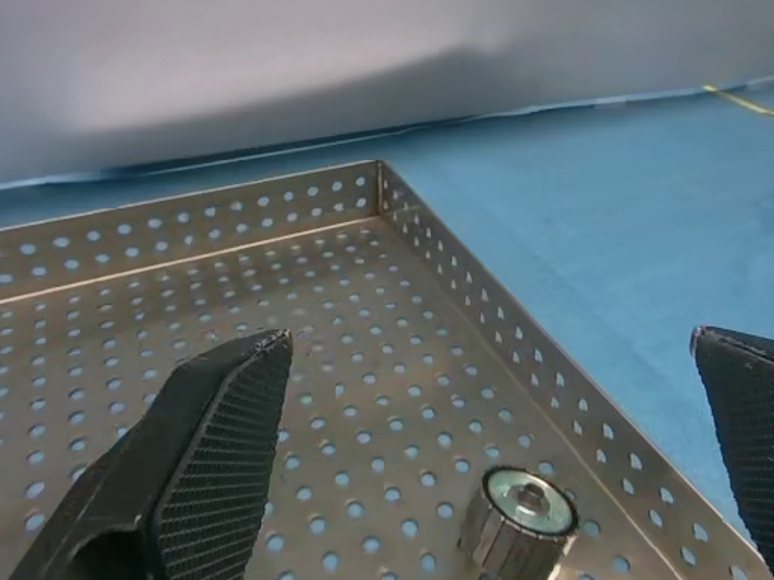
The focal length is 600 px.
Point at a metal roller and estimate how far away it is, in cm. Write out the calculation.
Position in the image: (517, 530)
Edges: (494, 576), (542, 479)
Size in the image = √((542 − 494)² + (576 − 479)²) = 108 px
True size ≈ 3.8 cm
Distance from the camera = focal length × true size ÷ size in the image = 600 × 3.8 ÷ 108 = 21.1 cm
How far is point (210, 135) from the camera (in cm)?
44.9
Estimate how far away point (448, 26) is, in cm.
48.2
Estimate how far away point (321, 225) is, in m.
0.397
